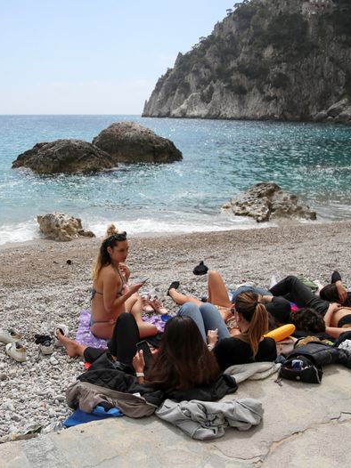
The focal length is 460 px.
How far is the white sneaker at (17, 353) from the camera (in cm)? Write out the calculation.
Edges: (5, 352), (26, 352)
True span across the line of sight ~ 26.9 cm
Span in the image = 26 - 5 = 21 px
Distance = focal length * true span / span in the image = 460 * 26.9 / 21 = 589.2 cm
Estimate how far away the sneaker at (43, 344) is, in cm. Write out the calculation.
Edges: (44, 334), (44, 355)
True span across the line of sight ~ 27.6 cm
Span in the image = 355 - 334 = 21 px
Distance = focal length * true span / span in the image = 460 * 27.6 / 21 = 604.6 cm
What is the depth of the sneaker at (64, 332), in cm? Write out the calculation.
Edges: (61, 323), (61, 346)
True span across the line of sight ~ 32.3 cm
Span in the image = 346 - 323 = 23 px
Distance = focal length * true span / span in the image = 460 * 32.3 / 23 = 646.0 cm
